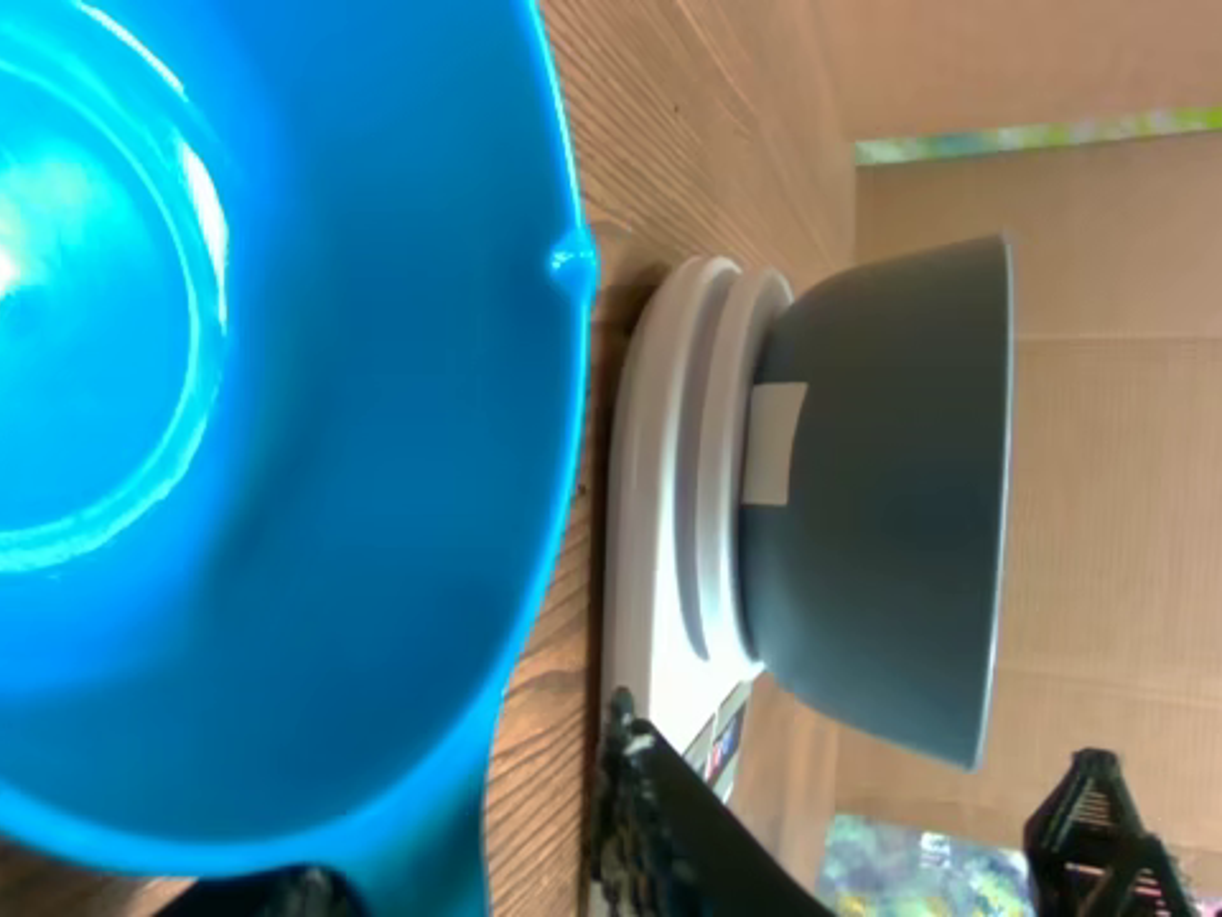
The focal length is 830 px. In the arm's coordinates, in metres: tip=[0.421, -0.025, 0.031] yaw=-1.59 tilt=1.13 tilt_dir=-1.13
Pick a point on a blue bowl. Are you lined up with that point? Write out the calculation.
Blue bowl: pixel (194, 513)
Where the gripper would land, going straight down: (211, 688)
Gap right in the picture ~ -0.008 m
Gap up in the picture ~ 0.026 m
Picture right, in the arm's axes = (cos(yaw), sin(yaw)) = (cos(-1.59), sin(-1.59)) = (-0.019, -1.000)
Picture up, in the arm's axes = (-sin(yaw), cos(yaw)) = (1.000, -0.019)
Move = gap right * picture right + gap up * picture up = -0.008 * (-0.019, -1.000) + 0.026 * (1.000, -0.019) = (0.026, 0.008) m
Goal = tip + move = (0.421, -0.025) + (0.026, 0.008) = (0.447, -0.017) m
Length of the move = sqrt(0.026**2 + 0.008**2) = 0.027 m
Lined up (within 0.02 m)? 0.027 >= 0.02, so no
